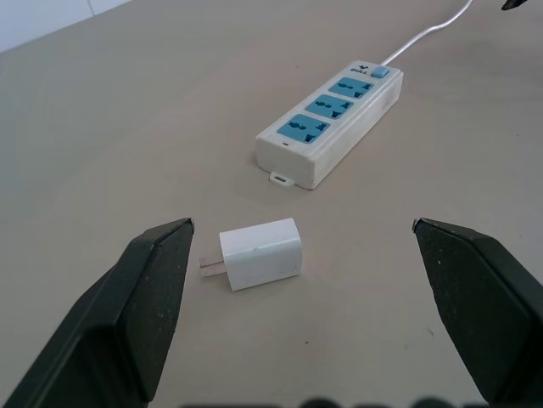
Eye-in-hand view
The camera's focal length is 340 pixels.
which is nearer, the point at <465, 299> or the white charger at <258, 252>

the point at <465, 299>

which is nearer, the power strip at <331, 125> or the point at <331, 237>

the point at <331, 237>

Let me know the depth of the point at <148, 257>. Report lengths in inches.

2.8 in

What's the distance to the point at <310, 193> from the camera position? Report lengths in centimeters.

26.8 cm

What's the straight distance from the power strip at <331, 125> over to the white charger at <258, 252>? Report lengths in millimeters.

138 mm

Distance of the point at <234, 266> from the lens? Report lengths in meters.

0.188 m

